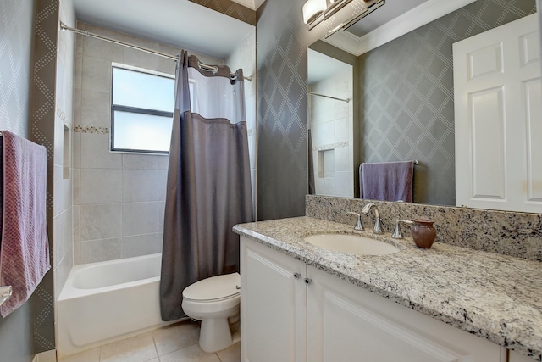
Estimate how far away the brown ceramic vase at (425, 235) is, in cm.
91.0
